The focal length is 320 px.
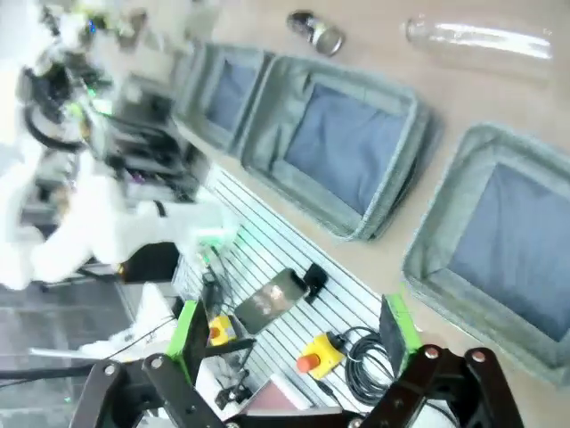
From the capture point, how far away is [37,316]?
2.477m

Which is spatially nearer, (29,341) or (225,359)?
(225,359)

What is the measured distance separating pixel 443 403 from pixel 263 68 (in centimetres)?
73.0

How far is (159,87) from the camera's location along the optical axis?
6.569 ft

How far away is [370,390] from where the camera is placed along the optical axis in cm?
58.8

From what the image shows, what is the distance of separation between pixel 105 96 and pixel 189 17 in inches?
32.66

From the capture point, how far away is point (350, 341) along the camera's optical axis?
656 mm

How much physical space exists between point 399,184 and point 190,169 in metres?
2.062

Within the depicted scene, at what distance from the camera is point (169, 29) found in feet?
5.802

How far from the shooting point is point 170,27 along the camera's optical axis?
1.764m

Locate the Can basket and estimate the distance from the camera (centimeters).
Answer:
[517,241], 33.6 centimeters

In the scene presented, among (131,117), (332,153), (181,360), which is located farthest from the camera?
(131,117)

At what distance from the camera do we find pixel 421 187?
438 millimetres

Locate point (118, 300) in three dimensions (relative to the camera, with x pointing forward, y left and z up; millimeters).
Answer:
(3184, 1853, -897)

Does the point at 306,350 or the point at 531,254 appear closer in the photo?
the point at 531,254

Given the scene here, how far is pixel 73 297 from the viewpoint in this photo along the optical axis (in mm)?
2868

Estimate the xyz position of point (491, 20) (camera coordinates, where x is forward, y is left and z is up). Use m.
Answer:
(0.349, -0.313, 0.304)

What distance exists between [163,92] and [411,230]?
2.122 metres
